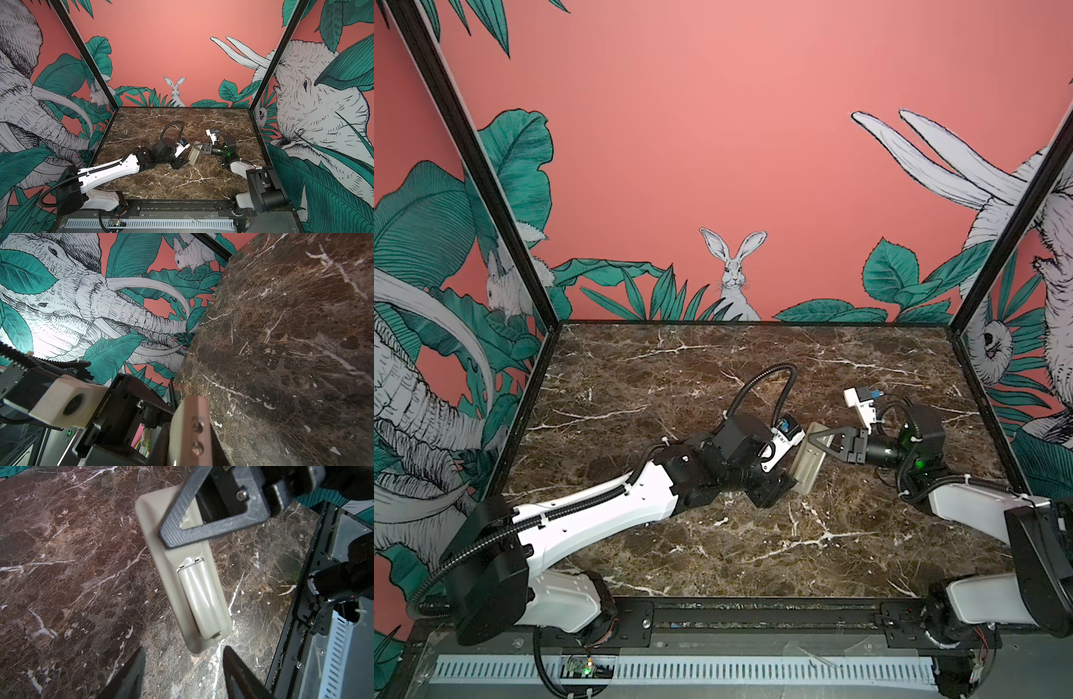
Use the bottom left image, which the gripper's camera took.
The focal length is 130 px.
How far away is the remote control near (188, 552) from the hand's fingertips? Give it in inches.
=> That's about 2.8 inches.
